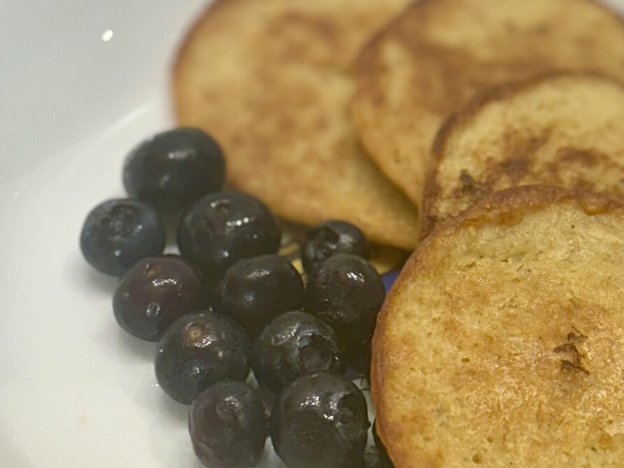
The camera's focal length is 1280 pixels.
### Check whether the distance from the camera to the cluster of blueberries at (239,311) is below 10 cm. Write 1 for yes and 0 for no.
0

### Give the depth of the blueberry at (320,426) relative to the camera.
around 20.5 cm

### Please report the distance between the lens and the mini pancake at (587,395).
around 20.7 cm

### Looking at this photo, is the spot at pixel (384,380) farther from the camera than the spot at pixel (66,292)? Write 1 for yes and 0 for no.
0

